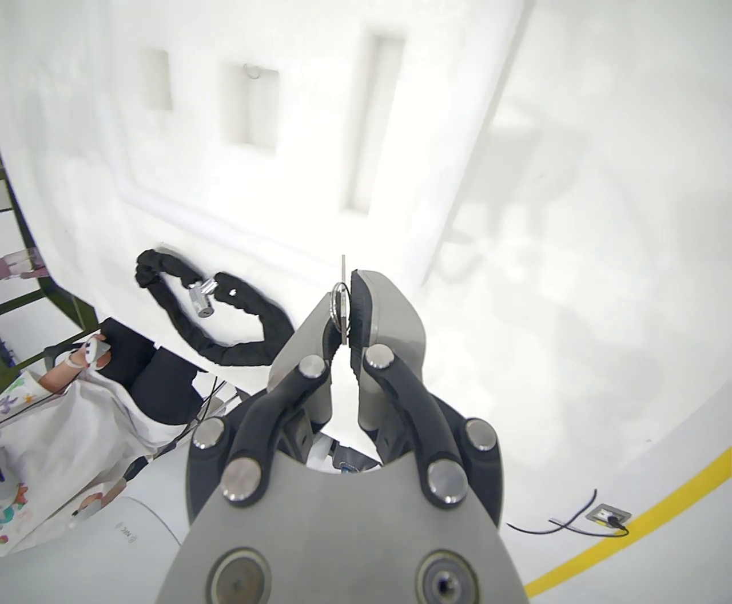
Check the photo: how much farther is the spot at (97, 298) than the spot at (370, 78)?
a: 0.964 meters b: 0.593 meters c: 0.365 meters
c
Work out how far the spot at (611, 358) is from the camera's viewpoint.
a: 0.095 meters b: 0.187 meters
b
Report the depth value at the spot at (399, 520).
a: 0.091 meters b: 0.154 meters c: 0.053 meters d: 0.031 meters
c
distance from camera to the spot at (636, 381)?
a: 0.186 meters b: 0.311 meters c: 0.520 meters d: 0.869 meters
a
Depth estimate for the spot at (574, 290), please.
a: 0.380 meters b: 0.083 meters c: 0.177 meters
c
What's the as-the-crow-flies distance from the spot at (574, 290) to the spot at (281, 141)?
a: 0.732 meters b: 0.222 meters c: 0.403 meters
b
